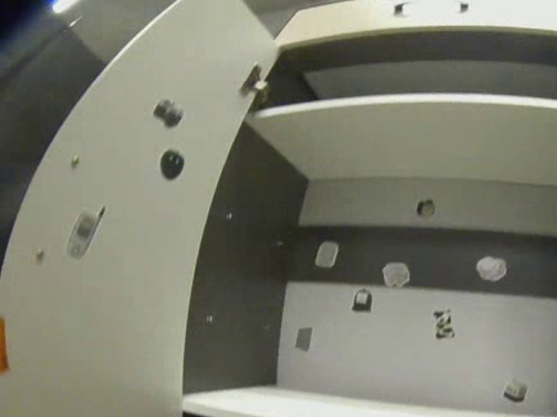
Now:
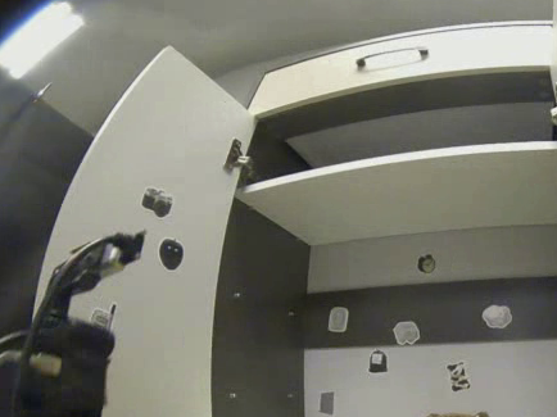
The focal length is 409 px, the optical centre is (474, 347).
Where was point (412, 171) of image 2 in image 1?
[432, 111]
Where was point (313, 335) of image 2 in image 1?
[299, 268]
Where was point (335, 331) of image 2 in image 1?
[322, 266]
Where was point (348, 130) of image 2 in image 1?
[370, 69]
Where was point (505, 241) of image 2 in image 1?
[506, 197]
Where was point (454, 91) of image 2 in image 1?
[486, 43]
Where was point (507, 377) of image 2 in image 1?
[493, 331]
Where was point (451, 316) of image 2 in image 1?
[444, 263]
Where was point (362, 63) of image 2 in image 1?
[399, 8]
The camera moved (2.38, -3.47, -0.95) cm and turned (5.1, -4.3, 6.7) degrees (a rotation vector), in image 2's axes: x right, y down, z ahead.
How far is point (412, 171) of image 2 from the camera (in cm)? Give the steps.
In image 1: (432, 111)
Lens distortion: too large to triangulate
Depth: about 48.9 cm
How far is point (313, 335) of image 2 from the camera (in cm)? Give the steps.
In image 1: (299, 268)
Lens distortion: too large to triangulate
Depth: about 77.4 cm
